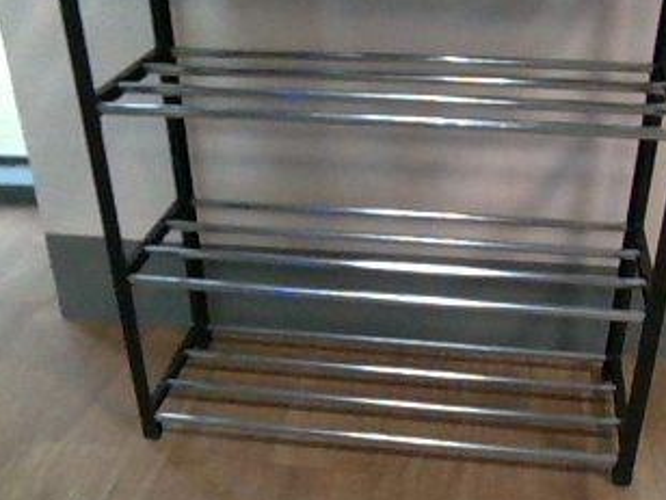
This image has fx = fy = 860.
What's the distance to pixel <111, 107> from the camera position? Answer: approx. 809 mm
Say whether pixel <61, 306> sits closer to the lens than pixel <623, 42> does. Write 1 for yes and 0 for no. Answer: 0
whats closer to the camera pixel <27, 425> or pixel <176, 317> Answer: pixel <27, 425>
Is pixel <457, 232> nearer to the point the photo was taken from than pixel <286, 479>? Write 1 for yes and 0 for no. Answer: 0
